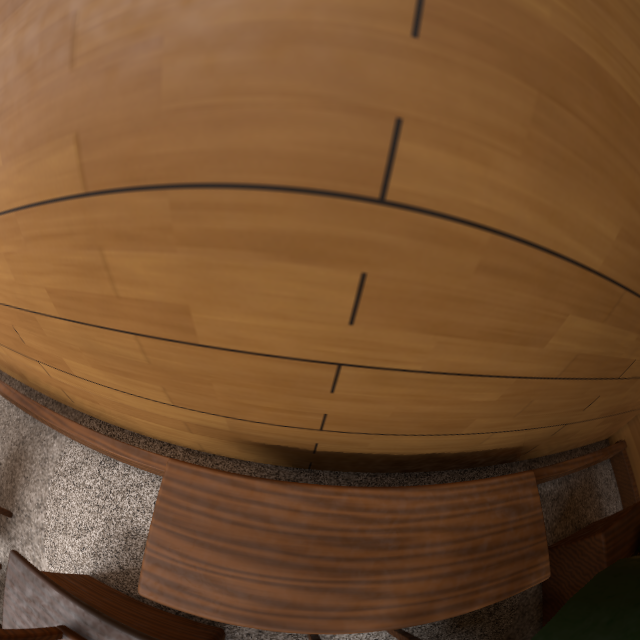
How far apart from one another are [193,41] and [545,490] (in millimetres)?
2436

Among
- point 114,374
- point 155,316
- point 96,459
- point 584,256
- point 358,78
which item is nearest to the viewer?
point 358,78

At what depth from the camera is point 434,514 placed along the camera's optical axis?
677 millimetres

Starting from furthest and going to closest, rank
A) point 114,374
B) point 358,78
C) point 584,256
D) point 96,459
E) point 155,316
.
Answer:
point 96,459 > point 114,374 > point 155,316 > point 584,256 > point 358,78

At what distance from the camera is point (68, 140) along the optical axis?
27.7 centimetres

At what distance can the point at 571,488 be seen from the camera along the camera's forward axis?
110.6 centimetres

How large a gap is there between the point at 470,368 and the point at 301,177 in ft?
1.978

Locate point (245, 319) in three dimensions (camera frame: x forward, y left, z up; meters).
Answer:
(0.562, 0.156, 0.001)

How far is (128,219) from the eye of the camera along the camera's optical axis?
404mm

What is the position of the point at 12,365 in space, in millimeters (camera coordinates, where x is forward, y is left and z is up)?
(1006, 2101, -311)

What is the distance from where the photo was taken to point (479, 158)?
0.310 m

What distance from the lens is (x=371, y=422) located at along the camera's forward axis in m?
0.852

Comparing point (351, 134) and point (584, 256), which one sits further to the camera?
point (584, 256)

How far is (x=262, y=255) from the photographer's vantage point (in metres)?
0.456

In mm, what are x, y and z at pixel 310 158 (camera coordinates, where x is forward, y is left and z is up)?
(341, 13, 227)

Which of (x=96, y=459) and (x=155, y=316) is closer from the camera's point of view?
(x=155, y=316)

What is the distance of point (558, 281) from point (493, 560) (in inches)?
34.91

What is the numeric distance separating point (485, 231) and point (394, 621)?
99.9 cm

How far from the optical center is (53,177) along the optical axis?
1.050 feet

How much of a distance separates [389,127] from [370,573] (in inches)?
39.75

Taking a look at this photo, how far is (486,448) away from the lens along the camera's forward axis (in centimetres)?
107.2

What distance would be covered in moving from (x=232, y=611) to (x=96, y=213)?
101.4 cm

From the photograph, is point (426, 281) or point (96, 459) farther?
point (96, 459)
